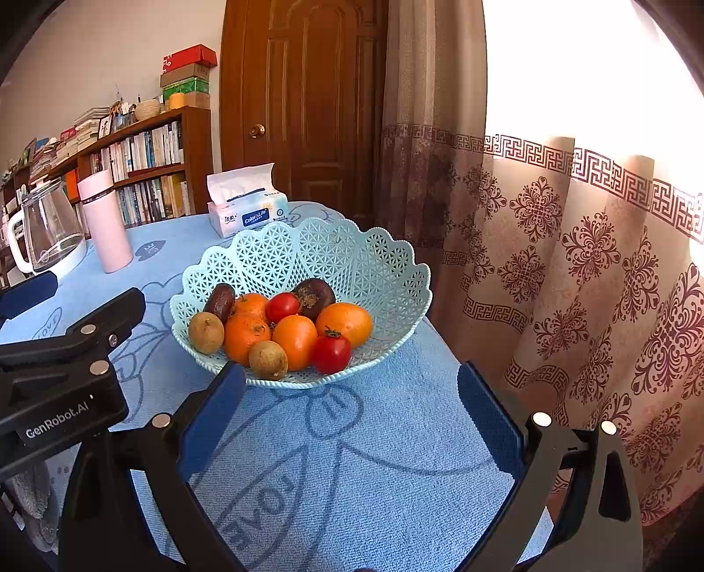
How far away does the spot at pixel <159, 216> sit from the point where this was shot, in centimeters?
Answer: 108.2 cm
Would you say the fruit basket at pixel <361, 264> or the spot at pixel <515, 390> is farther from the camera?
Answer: The spot at pixel <515, 390>
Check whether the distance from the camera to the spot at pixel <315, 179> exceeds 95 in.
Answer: No
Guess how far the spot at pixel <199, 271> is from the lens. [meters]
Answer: 0.228 m
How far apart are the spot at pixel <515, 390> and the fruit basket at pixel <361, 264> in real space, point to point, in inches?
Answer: 16.6 in
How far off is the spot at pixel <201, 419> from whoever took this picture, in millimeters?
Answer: 67 mm
